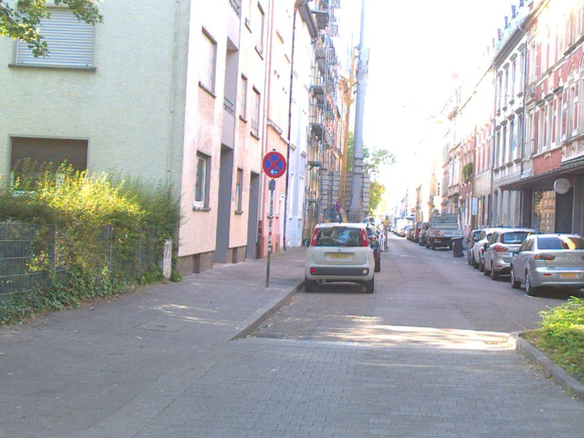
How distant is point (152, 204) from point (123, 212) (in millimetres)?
2381

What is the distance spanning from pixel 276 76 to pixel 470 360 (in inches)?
1010

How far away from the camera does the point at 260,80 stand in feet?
100

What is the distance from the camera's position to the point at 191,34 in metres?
19.2

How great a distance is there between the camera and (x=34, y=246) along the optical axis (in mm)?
11541

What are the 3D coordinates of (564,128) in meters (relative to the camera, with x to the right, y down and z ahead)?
(11.53, -3.63, 36.41)

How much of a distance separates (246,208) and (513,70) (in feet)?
91.7

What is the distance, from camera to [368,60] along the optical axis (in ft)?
171

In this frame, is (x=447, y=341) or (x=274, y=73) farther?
(x=274, y=73)

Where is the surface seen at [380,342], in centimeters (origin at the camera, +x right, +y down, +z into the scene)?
(120, 160, 1182)

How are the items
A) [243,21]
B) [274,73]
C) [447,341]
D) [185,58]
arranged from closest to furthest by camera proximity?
[447,341] < [185,58] < [243,21] < [274,73]

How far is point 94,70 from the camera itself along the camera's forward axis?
63.2ft

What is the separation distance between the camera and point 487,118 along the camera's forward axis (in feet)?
207

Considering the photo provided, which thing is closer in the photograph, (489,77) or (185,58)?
(185,58)

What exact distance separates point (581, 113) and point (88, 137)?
2095 centimetres

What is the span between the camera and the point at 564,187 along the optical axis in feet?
105

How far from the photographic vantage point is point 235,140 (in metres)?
26.0

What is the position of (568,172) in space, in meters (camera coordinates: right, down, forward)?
(10.01, -1.60, 31.21)

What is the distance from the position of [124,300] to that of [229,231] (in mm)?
11744

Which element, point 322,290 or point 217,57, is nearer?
point 322,290

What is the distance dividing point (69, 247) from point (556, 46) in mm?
30826

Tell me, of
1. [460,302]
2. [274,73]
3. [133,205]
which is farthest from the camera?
[274,73]

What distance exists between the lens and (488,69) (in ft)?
201
